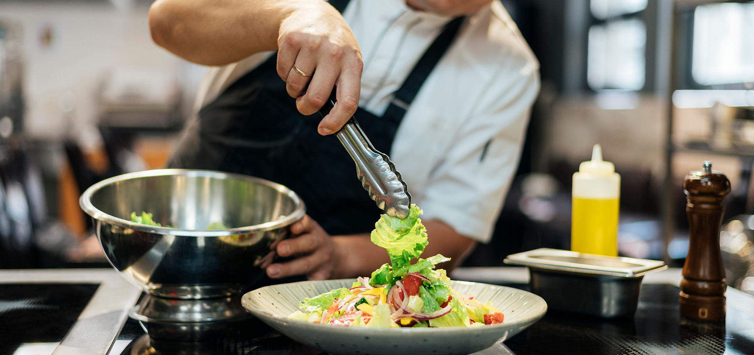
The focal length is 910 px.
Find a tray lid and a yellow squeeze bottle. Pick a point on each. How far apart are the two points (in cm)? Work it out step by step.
Tray lid: at (585, 263), depth ≈ 107.0 cm
Yellow squeeze bottle: at (595, 206), depth ≈ 112.7 cm
Difference across the image ≈ 7.0 cm
Depth difference = 112.7 - 107.0 = 5.7 cm
Straight-line distance = sqrt(difference across the image^2 + depth difference^2) = sqrt(7.0^2 + 5.7^2) = 9.0 cm
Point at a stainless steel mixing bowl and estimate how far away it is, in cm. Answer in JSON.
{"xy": [192, 239], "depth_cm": 96.4}
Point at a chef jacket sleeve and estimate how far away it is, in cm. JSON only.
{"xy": [484, 156], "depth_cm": 136.2}
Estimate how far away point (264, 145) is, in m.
1.392
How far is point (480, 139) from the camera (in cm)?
135.2
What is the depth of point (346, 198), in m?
1.378
